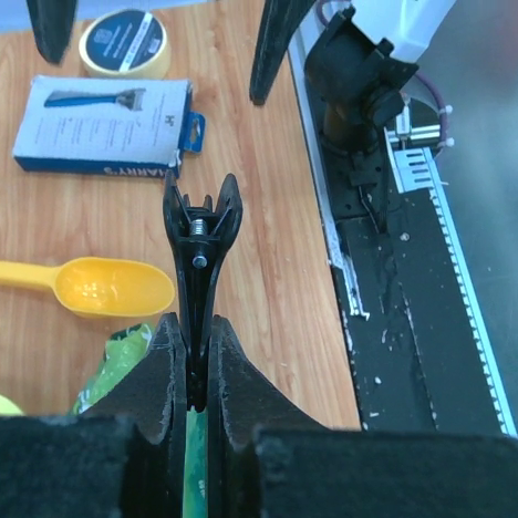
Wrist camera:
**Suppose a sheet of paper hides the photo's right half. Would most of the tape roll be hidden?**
no

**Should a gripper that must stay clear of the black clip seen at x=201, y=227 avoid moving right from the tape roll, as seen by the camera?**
yes

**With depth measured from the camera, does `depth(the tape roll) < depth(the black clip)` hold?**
no

